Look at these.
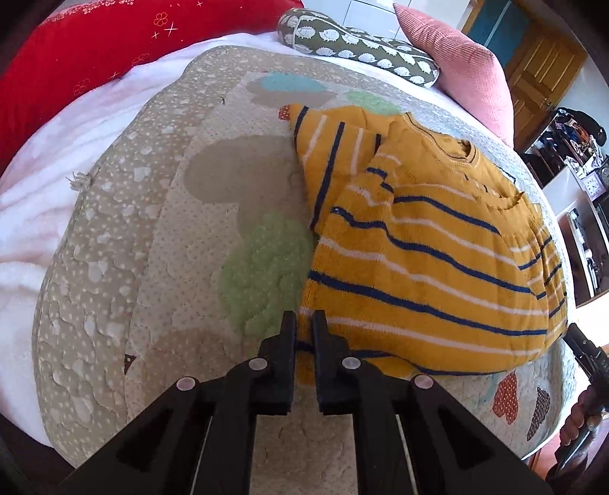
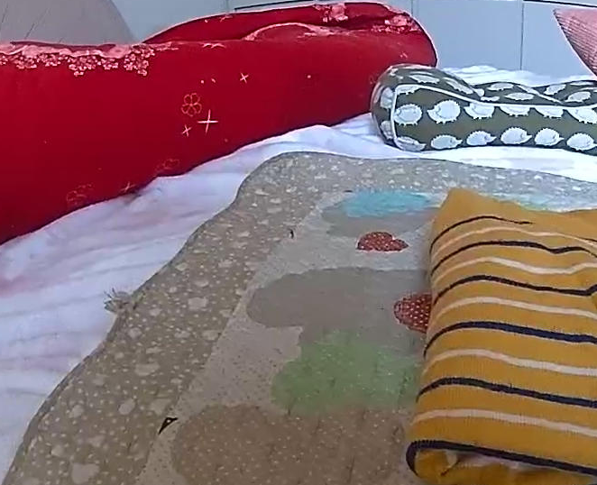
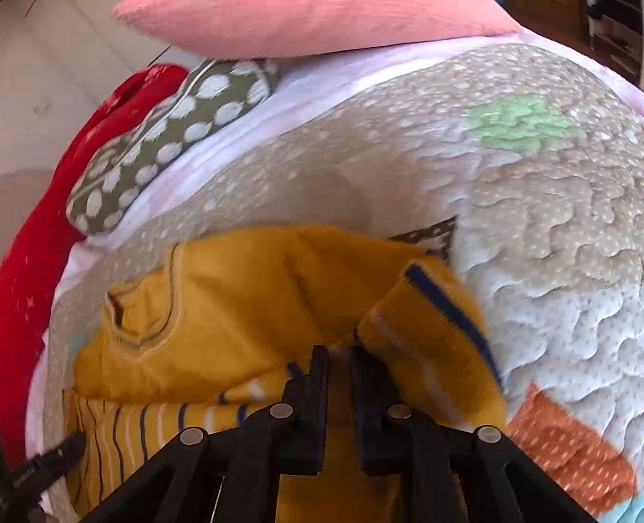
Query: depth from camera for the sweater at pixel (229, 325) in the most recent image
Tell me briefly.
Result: Looks like 6.0 inches.
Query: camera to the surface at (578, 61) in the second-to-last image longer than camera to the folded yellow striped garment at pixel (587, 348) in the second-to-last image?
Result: yep
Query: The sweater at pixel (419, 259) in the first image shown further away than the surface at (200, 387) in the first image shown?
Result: yep
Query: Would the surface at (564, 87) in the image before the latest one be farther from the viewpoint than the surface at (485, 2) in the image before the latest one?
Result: nope
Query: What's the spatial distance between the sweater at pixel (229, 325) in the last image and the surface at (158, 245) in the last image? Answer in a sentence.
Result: I get 6.7 inches.
